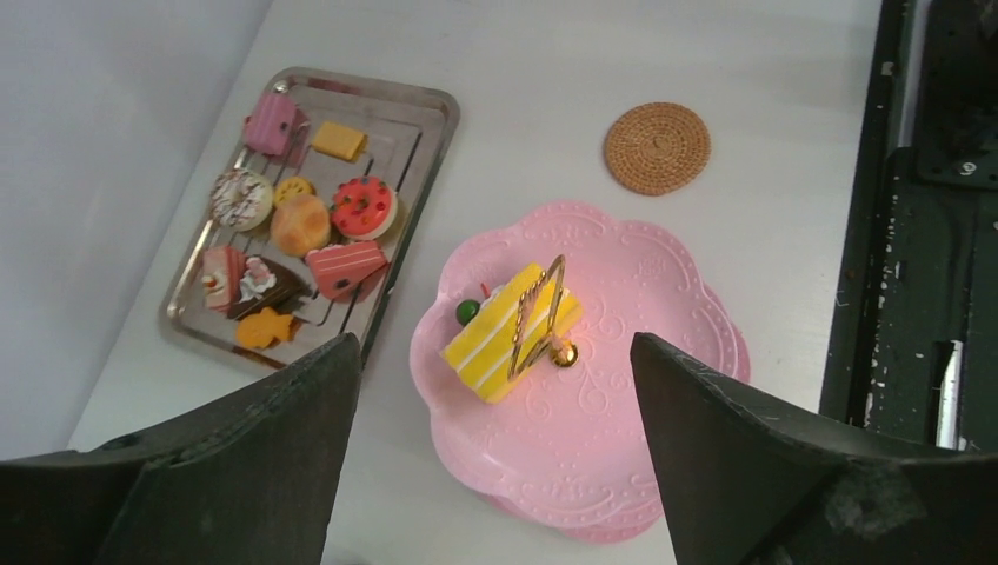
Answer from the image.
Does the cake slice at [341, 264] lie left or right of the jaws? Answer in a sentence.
The answer is left.
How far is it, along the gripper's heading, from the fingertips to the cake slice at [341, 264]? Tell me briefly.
About 254 mm.
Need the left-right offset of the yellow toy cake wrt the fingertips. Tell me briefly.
9 mm left, approximately.
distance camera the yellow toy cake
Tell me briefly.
Estimated at 240 mm.
